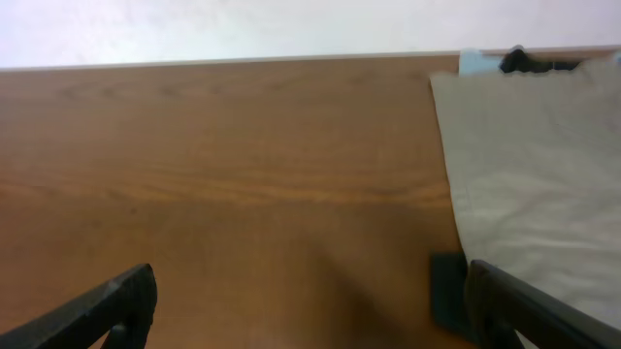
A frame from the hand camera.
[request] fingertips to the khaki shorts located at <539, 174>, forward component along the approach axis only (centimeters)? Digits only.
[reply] 22.1
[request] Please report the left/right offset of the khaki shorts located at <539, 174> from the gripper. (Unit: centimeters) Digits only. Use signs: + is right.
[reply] 23.6
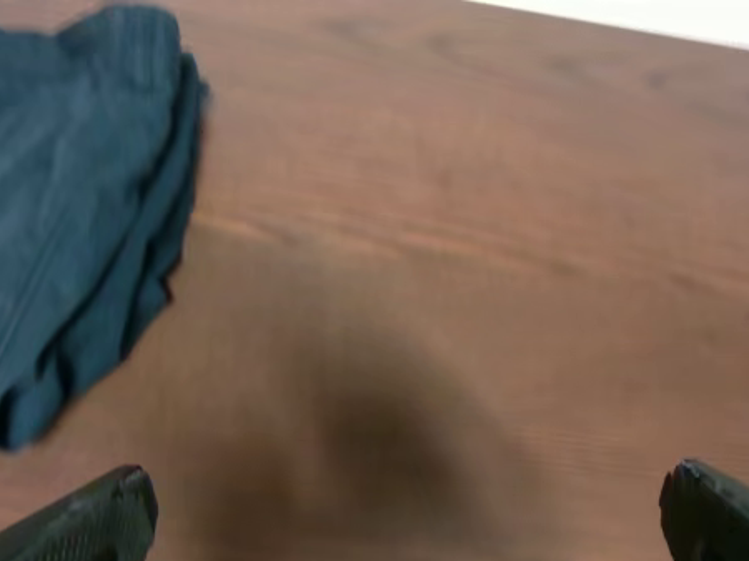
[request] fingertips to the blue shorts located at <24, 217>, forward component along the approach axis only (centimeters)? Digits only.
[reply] 15.2
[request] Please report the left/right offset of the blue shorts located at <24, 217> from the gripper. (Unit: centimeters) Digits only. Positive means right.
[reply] -16.6
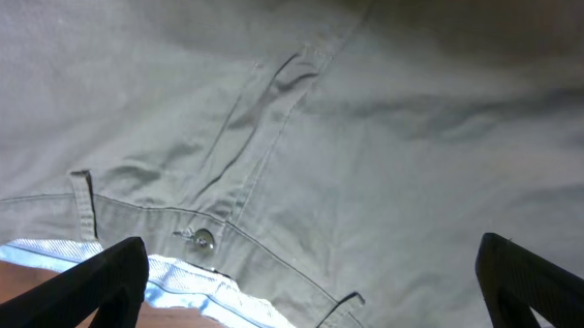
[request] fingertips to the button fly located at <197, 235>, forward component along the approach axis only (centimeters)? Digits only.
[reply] 11.2
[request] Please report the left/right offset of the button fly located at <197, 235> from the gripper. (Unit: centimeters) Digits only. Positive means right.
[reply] -7.8
